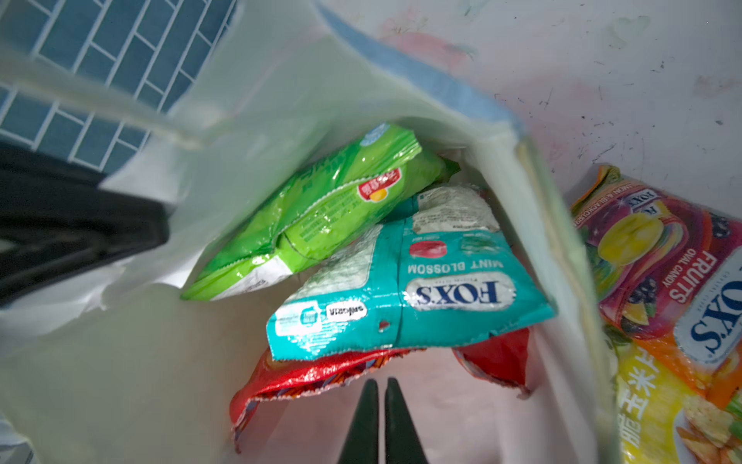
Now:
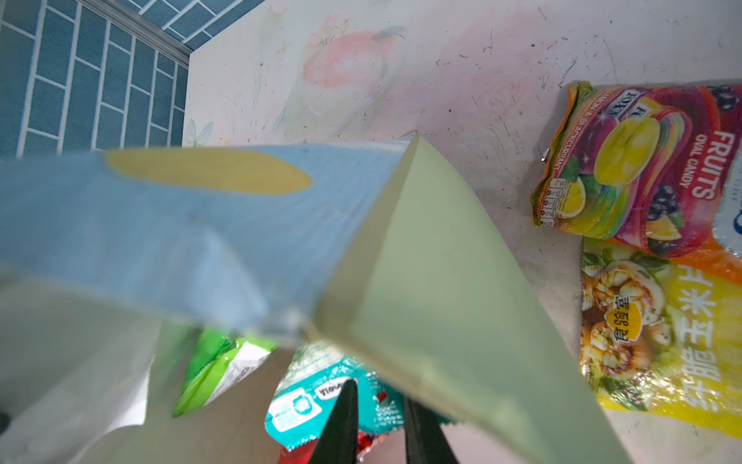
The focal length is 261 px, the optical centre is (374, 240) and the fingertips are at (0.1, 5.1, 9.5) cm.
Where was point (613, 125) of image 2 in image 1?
[627, 213]
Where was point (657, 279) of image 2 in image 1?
[618, 352]
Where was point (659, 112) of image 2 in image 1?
[666, 218]
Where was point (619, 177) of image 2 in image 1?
[617, 258]
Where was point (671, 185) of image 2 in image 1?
[656, 280]
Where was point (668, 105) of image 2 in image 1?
[675, 215]
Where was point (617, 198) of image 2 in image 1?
[610, 274]
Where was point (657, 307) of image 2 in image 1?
[610, 374]
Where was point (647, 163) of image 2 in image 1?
[643, 255]
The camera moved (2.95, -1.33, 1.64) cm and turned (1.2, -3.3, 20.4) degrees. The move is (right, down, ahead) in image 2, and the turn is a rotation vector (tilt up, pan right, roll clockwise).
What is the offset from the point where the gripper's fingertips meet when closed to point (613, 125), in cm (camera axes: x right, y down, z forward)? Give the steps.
Match in image 1: (627, 213)
Lens distortion: small
Corrected for the turn = (627, 213) rotated by (-1.2, 3.3, -20.4) degrees = (630, 123)
Disparity in x = 630 - 613 = 17 px
Pixels from centre = 630 - 374 = 256 px
Depth = (focal length * move right - pixels from centre * move ahead) / disparity = (261 * 2.95 - 256 * 1.64) / 17 = (769.95 - 419.84) / 17 = 350.11 / 17 = 20.6 cm
Right of the camera: about 19.0 cm
Down from the camera: about -8.5 cm
From the fingertips = (right, down, depth) - fingertips = (19.0, -8.5, 20.6) - (0.1, 5.1, 9.5) = (18.9, -13.6, 11.1) cm
Is that point where the fingertips would close? no
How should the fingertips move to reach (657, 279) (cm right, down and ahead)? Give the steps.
Match in image 1: (618, 352)
Lens distortion: small, but non-square pixels can throw off triangulation
Depth: about 18.5 cm
Right of the camera: about 20.2 cm
Down from the camera: about 2.6 cm
From the fingertips = (right, down, depth) - fingertips = (20.2, 2.6, 18.5) - (0.1, 5.1, 9.5) = (20.1, -2.5, 9.0) cm
Is that point where the fingertips would close? no
